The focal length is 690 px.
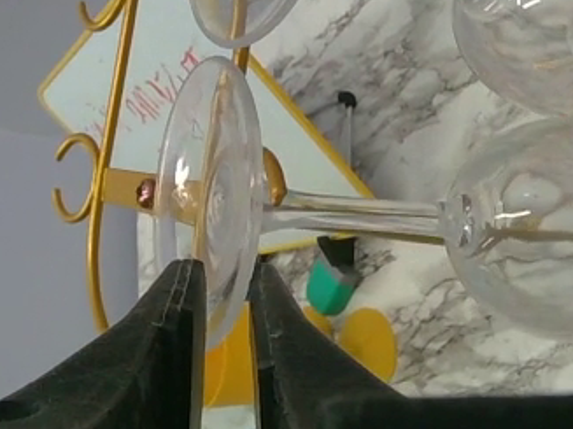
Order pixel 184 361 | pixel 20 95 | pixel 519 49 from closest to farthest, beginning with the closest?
pixel 184 361
pixel 519 49
pixel 20 95

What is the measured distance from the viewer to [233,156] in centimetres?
14.9

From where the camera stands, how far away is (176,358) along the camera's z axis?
0.099 meters

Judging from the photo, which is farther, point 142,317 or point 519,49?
point 519,49

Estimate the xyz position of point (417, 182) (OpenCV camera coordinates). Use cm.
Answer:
(11.0, -2.7, 58.4)

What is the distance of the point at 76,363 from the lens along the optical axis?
88mm

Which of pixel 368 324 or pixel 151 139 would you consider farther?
pixel 151 139

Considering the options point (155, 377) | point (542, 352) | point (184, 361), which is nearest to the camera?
point (155, 377)

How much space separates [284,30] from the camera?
77.7cm

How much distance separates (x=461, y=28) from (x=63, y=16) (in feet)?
2.145

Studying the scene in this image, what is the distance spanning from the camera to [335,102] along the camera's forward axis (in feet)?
2.244

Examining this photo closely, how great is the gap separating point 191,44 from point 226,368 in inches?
9.75

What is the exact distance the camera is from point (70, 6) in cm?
75.6

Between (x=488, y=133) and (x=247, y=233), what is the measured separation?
41.9cm

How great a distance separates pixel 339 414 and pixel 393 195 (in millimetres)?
581

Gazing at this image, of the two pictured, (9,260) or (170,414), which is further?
(9,260)

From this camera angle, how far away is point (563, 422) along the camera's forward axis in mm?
33

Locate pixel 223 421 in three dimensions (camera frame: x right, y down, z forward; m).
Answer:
(-0.074, 0.239, 0.803)

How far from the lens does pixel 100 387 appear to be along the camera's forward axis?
7.9 centimetres

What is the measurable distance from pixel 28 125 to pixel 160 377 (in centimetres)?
104.3

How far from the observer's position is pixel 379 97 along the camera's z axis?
2.082 ft

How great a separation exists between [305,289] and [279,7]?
518 mm

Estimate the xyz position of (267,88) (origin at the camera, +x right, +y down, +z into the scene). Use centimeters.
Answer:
(-1.5, -9.5, 51.6)
